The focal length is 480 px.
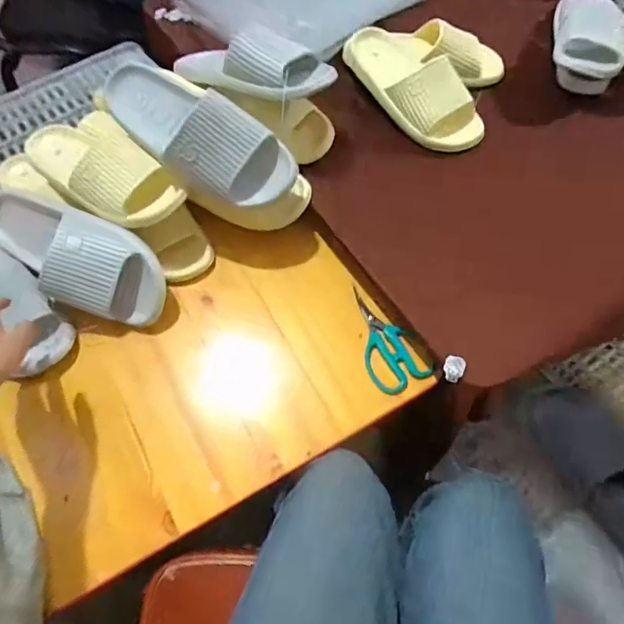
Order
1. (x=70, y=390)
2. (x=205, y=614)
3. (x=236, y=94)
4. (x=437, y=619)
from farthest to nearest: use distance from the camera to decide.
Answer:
1. (x=236, y=94)
2. (x=70, y=390)
3. (x=205, y=614)
4. (x=437, y=619)

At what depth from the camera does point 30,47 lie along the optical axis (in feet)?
3.799

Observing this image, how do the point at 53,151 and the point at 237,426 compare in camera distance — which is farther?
the point at 53,151

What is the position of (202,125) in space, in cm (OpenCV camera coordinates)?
(-13.3, -22.7, 58.2)

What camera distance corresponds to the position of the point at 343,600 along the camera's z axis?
464 millimetres

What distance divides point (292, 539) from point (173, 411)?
0.217 m

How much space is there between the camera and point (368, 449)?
59.2cm

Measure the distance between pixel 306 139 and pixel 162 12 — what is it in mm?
528

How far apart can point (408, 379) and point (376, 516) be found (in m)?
0.174

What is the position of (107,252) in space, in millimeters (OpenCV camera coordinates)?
(-270, -79, 632)

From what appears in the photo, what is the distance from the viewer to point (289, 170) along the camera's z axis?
24.85 inches

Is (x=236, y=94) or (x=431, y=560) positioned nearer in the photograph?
(x=431, y=560)

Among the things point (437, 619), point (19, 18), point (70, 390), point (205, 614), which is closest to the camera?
point (437, 619)

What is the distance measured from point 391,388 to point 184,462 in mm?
270

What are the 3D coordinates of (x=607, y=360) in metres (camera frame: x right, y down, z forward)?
(0.584, 0.097, 0.947)

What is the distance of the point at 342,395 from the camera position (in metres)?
0.611

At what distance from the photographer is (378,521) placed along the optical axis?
0.518m

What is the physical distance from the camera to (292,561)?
1.602 feet

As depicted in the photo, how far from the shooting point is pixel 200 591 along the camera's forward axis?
0.547m

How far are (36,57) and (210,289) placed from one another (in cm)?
93.4

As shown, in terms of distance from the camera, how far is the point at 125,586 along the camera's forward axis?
2.010 ft

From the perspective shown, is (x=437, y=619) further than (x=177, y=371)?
No

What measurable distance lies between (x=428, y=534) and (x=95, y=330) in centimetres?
50.1
